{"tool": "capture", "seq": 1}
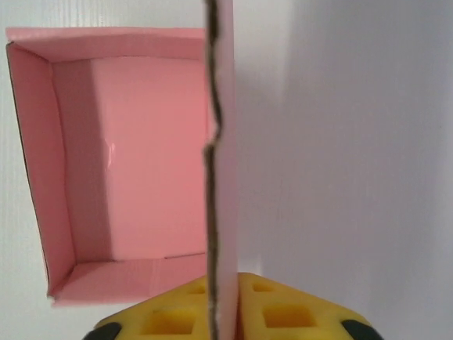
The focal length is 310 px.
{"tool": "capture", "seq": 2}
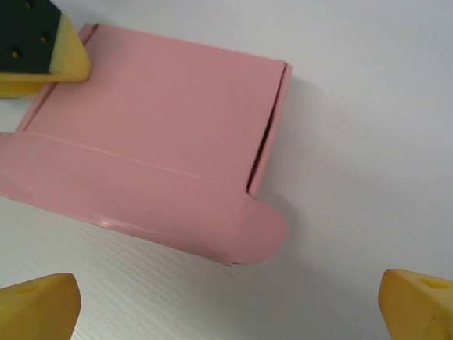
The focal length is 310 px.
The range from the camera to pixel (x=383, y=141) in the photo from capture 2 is 22.4 centimeters.
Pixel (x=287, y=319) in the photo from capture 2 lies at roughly 17.6 centimeters from the camera.
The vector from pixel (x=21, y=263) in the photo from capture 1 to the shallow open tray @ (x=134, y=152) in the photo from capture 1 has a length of 12.4 centimeters.
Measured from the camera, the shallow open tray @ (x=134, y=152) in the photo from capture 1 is 20.6 centimeters away.
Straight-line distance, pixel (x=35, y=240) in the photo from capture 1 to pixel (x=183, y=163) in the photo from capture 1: 12.8 centimeters.
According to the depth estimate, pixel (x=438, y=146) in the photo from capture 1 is 21.3 centimeters from the camera.
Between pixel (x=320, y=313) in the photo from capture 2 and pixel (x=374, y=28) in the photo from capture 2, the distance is 24.0 centimeters.
